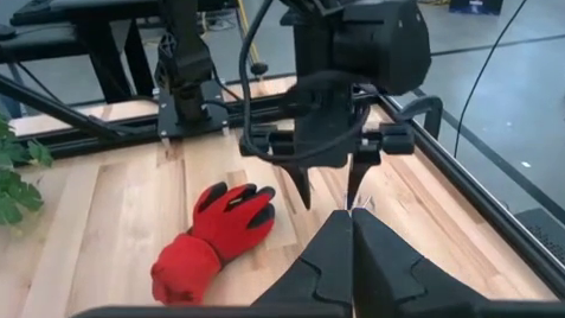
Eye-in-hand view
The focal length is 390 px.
**The spot at pixel (x=493, y=87) or the spot at pixel (x=159, y=242), which one's closer?**
The spot at pixel (x=159, y=242).

**The spot at pixel (x=214, y=266) or the spot at pixel (x=82, y=203), which one's closer?**
The spot at pixel (x=214, y=266).

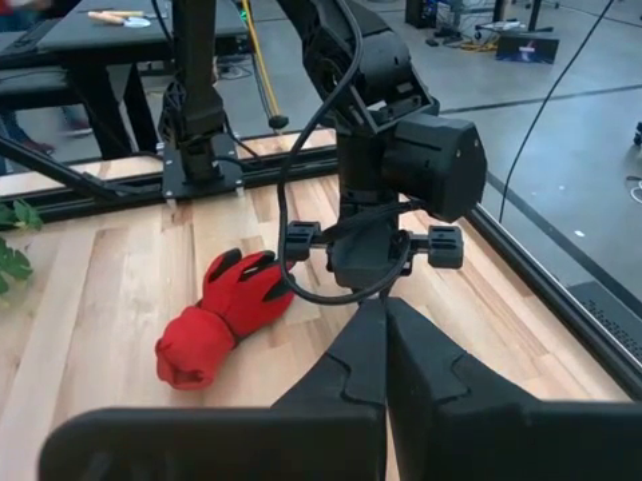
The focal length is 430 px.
**The spot at pixel (x=199, y=293) or the spot at pixel (x=244, y=318), which one's closer?**
The spot at pixel (x=244, y=318).

**The spot at pixel (x=442, y=291) or the spot at pixel (x=448, y=110), which one's closer?**
The spot at pixel (x=442, y=291).

